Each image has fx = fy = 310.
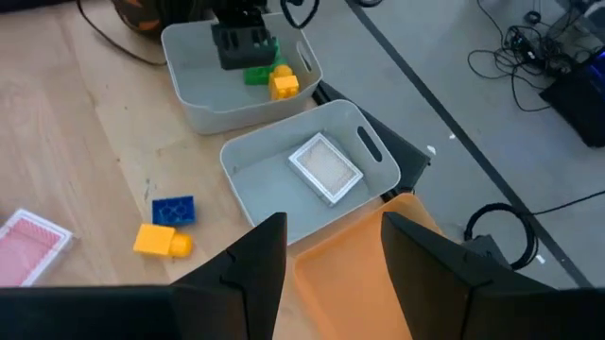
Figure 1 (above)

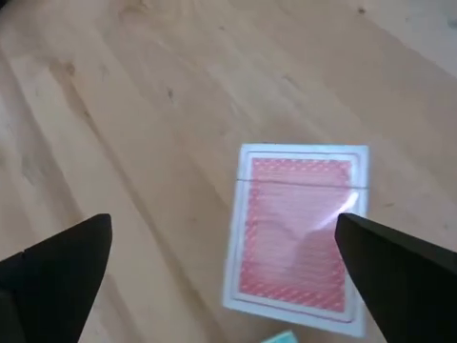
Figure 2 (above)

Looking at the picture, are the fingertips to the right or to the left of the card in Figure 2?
left

